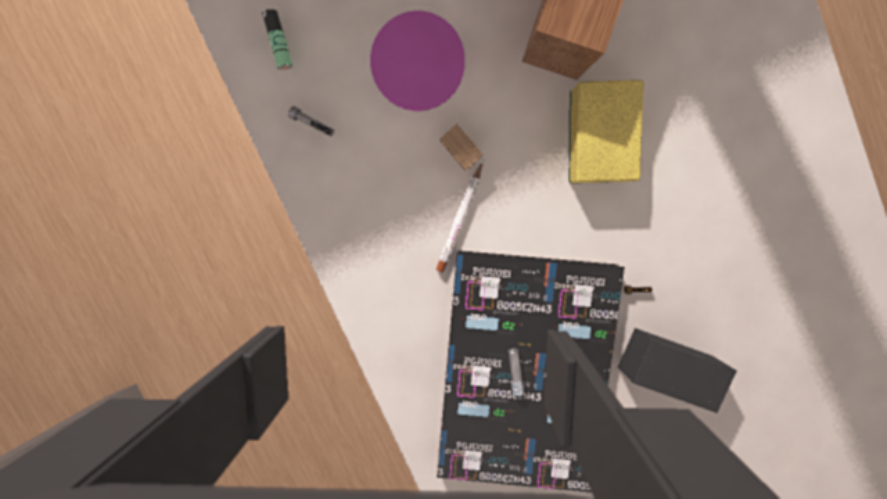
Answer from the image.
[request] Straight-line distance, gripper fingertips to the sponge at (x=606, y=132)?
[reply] 0.321m
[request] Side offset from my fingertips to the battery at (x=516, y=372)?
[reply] right by 0.072m
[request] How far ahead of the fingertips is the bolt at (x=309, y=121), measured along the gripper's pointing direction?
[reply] 0.293m
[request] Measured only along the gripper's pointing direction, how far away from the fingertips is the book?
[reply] 0.275m
